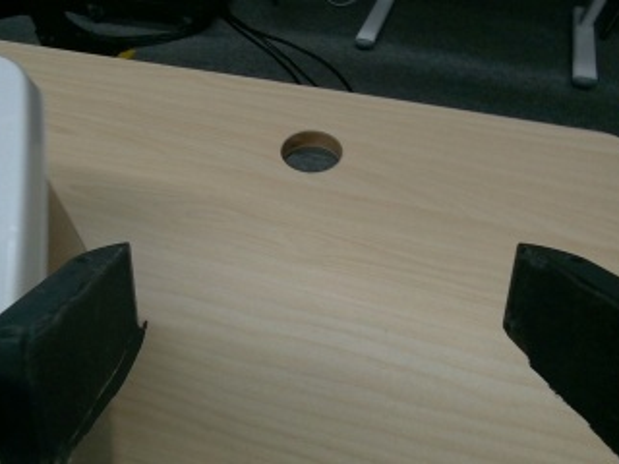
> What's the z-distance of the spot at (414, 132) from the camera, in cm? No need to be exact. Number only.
36
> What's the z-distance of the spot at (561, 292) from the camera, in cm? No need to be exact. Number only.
8
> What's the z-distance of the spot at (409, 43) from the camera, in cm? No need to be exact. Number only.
161
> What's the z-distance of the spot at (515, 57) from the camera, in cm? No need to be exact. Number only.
157
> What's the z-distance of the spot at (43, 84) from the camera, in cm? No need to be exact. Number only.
39
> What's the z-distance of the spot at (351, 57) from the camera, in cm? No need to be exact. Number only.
156
